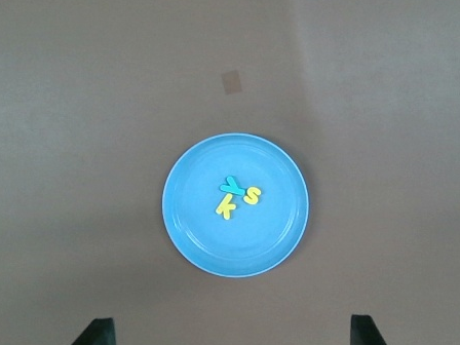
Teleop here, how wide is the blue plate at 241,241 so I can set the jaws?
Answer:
19.8 cm
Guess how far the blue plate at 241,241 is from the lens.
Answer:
56.0 cm
